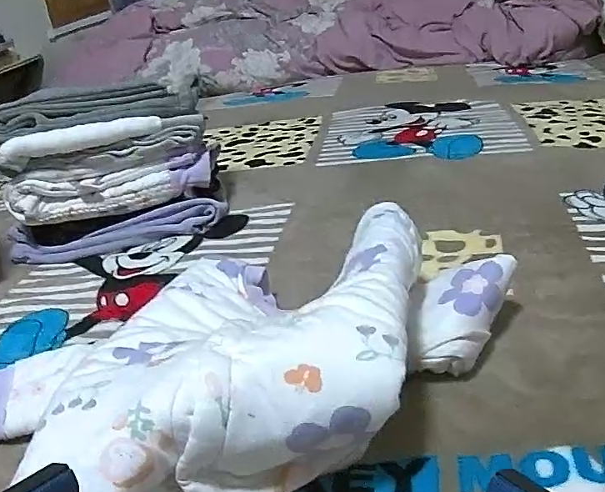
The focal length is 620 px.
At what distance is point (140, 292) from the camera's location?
0.59 m

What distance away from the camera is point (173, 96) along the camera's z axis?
702mm

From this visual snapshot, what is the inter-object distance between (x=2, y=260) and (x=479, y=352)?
2.045ft

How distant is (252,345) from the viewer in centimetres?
31.3

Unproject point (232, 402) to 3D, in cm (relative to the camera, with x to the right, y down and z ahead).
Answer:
(-3.3, 7.3, 28.5)

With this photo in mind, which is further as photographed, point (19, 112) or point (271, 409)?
point (19, 112)

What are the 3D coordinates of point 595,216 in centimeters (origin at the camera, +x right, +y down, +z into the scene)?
(30.4, -3.8, 59.6)

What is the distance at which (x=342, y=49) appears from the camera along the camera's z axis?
4.990 feet

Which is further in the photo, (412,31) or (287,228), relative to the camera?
(412,31)

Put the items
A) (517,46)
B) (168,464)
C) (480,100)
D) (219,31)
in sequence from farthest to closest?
(219,31), (517,46), (480,100), (168,464)

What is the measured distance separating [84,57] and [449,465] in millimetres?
1807

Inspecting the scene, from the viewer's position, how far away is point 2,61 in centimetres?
192.1

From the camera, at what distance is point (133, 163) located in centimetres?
70.4

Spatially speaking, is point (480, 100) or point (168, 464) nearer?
point (168, 464)

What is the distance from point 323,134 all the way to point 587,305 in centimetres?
64.6

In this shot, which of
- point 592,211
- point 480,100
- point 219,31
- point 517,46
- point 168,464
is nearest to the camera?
point 168,464

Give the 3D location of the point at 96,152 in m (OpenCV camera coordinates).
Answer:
(-0.238, -0.113, 0.692)

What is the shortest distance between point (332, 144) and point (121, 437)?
0.74 m

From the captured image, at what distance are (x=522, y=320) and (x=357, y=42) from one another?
47.96 inches

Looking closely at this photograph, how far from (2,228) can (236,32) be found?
960mm

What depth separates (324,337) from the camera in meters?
0.31

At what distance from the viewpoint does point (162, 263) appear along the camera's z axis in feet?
2.10

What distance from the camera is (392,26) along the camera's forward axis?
1.54 meters
